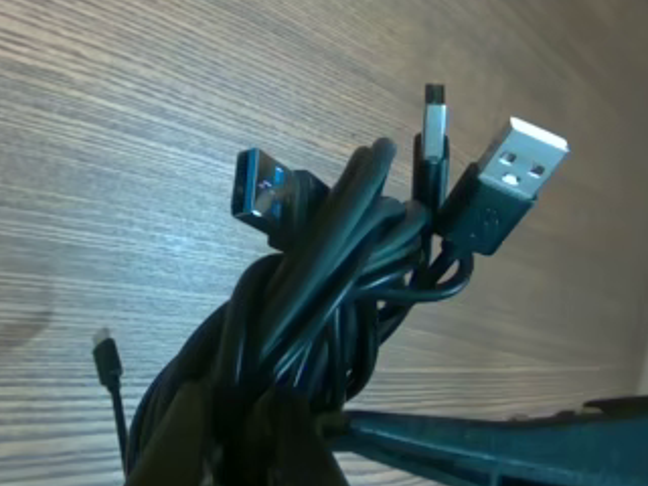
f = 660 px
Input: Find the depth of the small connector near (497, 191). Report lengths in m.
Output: ~0.138m
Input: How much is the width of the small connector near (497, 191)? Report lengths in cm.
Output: ~1.6cm
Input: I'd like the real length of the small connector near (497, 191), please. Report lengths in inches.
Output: ~1.2in
